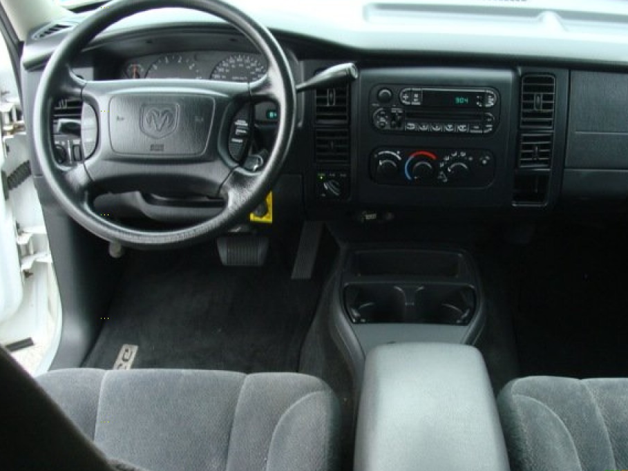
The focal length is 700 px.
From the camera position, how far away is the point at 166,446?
1322 millimetres

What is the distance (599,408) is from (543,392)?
104 mm

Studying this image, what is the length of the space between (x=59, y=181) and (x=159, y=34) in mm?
429

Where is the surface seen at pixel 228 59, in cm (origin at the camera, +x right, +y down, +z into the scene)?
(-20, -41, 162)

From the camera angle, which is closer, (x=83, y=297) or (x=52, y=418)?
(x=52, y=418)

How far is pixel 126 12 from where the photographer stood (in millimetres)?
1339

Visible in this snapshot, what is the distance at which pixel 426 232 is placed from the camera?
208cm

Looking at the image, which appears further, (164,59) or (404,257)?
(404,257)

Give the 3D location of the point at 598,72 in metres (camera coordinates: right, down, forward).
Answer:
(0.64, -0.37, 1.57)

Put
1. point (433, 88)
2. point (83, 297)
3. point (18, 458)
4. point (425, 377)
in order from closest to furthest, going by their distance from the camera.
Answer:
1. point (18, 458)
2. point (425, 377)
3. point (433, 88)
4. point (83, 297)

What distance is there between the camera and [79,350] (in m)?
2.04

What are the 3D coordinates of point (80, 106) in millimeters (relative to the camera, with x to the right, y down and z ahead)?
(-547, -302, 1637)

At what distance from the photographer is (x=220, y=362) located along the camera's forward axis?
7.16ft

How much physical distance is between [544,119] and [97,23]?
0.99m

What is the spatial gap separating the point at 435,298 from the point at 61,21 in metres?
1.21

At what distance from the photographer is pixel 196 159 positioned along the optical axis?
139cm

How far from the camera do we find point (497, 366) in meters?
1.99

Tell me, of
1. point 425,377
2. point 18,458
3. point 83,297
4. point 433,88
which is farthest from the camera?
point 83,297

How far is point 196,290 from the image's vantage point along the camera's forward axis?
233 cm

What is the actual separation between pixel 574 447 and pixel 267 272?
1.27m

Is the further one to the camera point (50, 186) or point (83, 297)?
point (83, 297)

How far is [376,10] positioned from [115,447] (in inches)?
43.9

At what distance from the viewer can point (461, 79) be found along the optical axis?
156 centimetres
